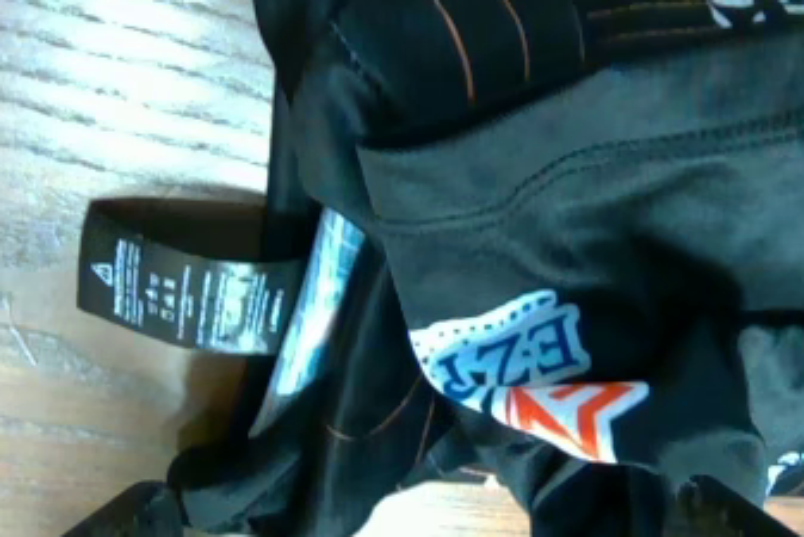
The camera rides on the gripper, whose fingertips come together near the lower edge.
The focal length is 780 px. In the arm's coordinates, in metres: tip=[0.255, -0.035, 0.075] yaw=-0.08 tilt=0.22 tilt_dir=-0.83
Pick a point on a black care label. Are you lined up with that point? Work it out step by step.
Black care label: pixel (172, 280)
Spot straight below the gripper: (372, 261)
Gap right in the picture ≈ -0.042 m
Gap up in the picture ≈ -0.019 m
Picture right, in the arm's axes = (cos(yaw), sin(yaw)) = (cos(-0.08), sin(-0.08)) = (0.997, -0.080)
Picture up, in the arm's axes = (-sin(yaw), cos(yaw)) = (0.080, 0.997)
Move = gap right × picture right + gap up × picture up = -0.042 × (0.997, -0.080) + (-0.019) × (0.080, 0.997) = (-0.043, -0.016) m
Goal = tip + move = (0.255, -0.035) + (-0.043, -0.016) = (0.212, -0.051) m
Distance to move = √((-0.043)² + (-0.016)²) = 0.046 m
Lined up (within 0.02 m)? 0.046 ≥ 0.02, so no
